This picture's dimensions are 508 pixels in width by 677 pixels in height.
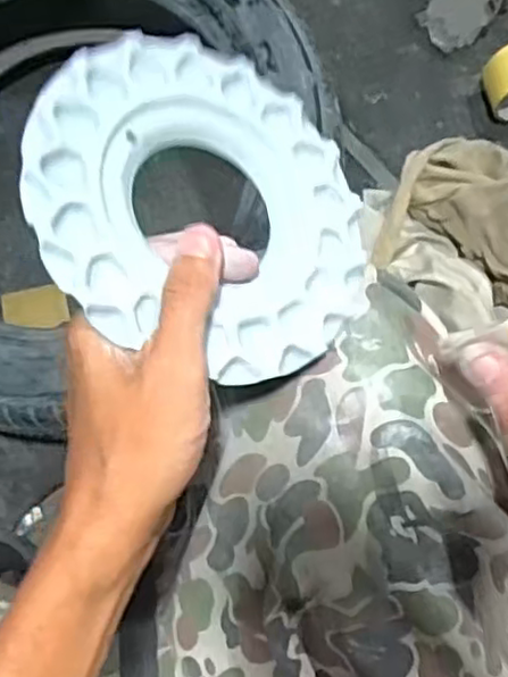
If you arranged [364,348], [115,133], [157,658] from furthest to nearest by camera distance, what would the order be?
1. [157,658]
2. [364,348]
3. [115,133]

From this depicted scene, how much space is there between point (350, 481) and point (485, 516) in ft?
0.224

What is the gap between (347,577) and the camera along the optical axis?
367 mm

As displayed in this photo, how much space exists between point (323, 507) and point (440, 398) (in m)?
0.083

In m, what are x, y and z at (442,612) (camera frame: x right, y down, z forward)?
(0.088, 0.128, 0.351)

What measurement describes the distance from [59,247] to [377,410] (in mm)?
169

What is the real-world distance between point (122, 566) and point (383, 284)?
0.208 metres

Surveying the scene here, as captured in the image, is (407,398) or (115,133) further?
(407,398)

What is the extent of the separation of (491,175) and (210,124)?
44.1 centimetres

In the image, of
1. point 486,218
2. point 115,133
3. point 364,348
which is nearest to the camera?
point 115,133

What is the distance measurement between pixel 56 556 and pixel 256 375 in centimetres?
11.0

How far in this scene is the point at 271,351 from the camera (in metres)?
0.335

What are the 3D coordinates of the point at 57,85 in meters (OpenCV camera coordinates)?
(-0.084, -0.108, 0.325)

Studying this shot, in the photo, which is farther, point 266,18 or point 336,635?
point 266,18

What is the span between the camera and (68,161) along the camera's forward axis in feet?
1.040

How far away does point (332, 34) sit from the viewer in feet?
2.821

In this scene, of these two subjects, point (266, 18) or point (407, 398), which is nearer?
point (407, 398)

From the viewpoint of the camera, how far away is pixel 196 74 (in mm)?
364

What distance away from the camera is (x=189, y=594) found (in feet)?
1.497

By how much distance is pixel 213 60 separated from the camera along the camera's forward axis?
376mm

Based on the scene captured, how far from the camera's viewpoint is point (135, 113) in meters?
0.343

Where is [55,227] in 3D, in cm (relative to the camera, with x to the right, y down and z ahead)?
(-8.0, -4.4, 30.3)

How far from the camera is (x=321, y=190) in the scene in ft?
1.250
